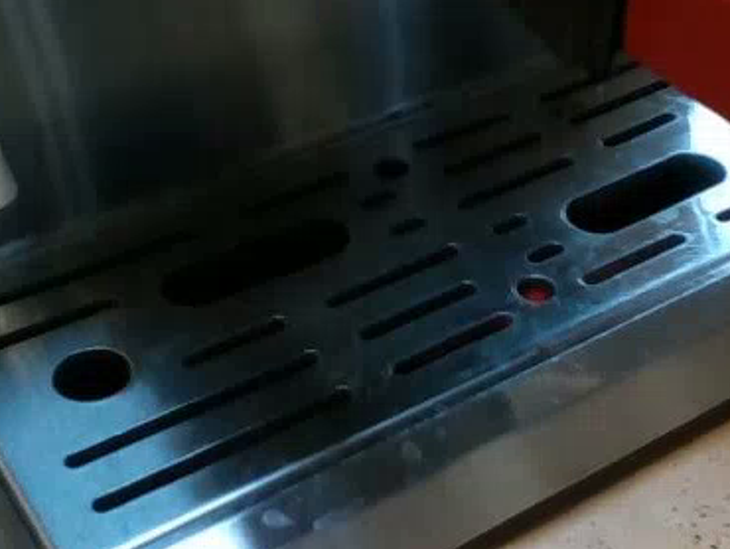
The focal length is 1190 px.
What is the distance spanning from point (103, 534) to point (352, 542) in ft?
0.179

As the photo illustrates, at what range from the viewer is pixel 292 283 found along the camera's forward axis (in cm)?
31.6

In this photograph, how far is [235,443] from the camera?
0.903 feet

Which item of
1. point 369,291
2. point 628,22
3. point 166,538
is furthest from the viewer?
point 369,291

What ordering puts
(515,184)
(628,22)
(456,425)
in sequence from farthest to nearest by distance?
(515,184)
(456,425)
(628,22)

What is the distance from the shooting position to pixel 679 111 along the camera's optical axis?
38.3 cm

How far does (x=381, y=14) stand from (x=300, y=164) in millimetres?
51

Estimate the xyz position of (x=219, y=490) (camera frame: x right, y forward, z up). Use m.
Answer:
(-0.032, 0.262, -0.048)

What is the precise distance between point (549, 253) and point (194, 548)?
13.5cm

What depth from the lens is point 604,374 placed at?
0.984 ft

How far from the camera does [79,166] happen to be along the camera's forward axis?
12.83 inches

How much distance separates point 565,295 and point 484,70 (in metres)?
0.118

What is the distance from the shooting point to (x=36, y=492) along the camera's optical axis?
260 millimetres

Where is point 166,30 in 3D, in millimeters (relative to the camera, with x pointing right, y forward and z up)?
(-52, 322, 64)

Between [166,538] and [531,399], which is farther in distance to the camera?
[531,399]

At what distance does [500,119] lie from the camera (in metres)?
0.384

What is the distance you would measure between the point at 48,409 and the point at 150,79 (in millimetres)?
98

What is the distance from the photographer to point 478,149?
1.214 feet

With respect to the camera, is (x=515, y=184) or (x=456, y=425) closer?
(x=456, y=425)

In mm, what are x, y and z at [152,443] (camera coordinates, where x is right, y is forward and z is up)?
(-49, 272, -39)

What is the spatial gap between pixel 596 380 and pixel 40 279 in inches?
5.78

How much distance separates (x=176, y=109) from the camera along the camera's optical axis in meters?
0.336
